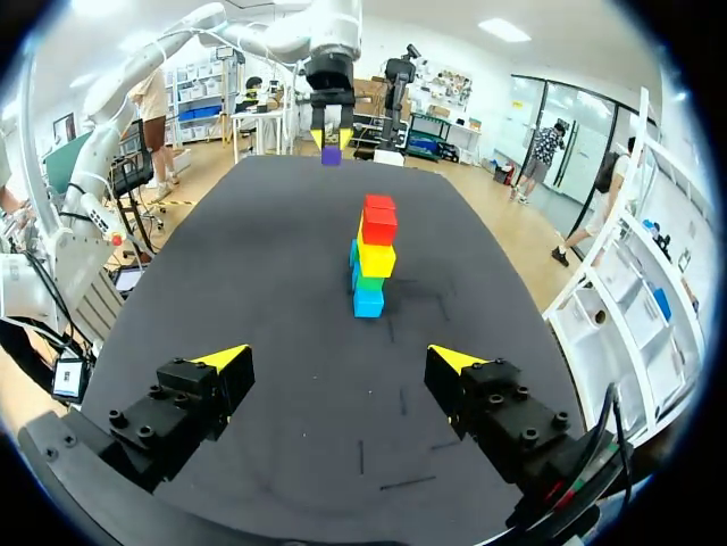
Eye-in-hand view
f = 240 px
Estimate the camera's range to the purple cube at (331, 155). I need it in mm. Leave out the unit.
371
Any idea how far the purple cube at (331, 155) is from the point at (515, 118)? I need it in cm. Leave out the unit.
479.1
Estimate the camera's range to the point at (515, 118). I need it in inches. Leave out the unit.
118.4
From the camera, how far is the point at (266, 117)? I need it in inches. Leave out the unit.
66.8
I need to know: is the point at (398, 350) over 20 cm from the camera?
Yes
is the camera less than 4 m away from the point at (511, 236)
Yes
